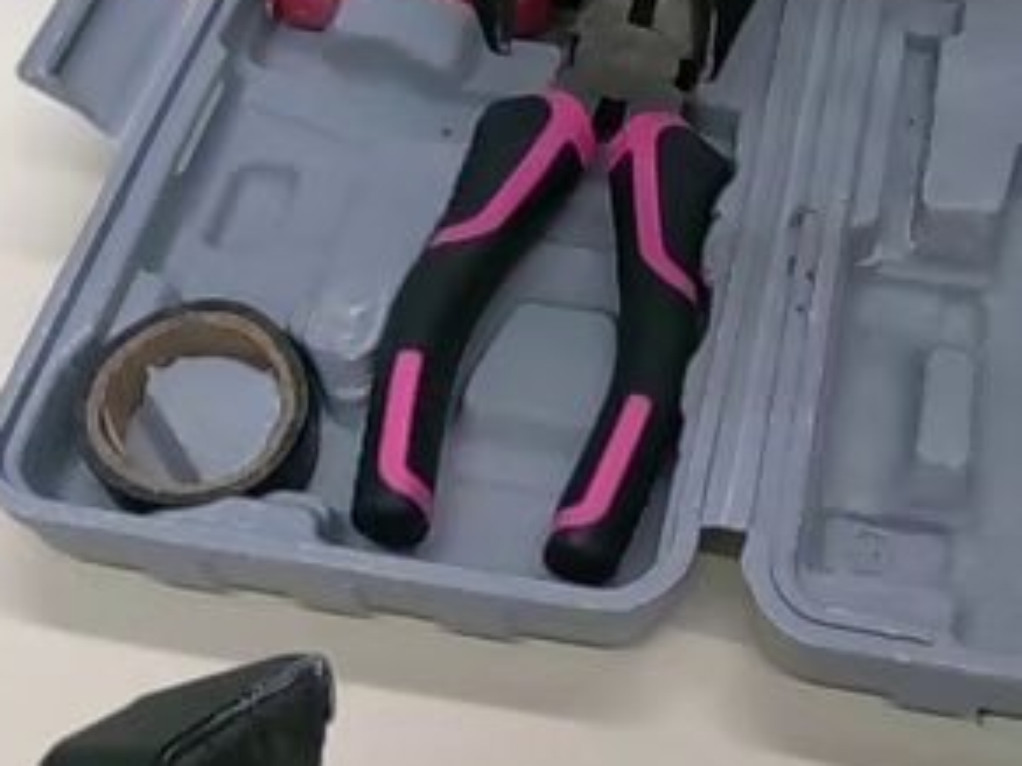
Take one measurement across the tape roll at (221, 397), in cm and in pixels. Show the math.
True span ≈ 3.9 cm
Edges: (82, 424), (312, 381)
Span in the image = √((312 - 82)² + (424 - 381)²) = 234 px
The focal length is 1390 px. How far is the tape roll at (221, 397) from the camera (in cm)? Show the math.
Distance from the camera = focal length · true span / span in the image = 1390 · 3.9 / 234 = 23.2 cm
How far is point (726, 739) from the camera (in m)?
0.23
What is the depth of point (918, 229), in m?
0.26
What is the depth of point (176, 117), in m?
0.26
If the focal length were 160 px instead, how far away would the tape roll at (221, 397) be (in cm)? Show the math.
Distance from the camera = focal length · true span / span in the image = 160 · 3.9 / 234 = 2.7 cm
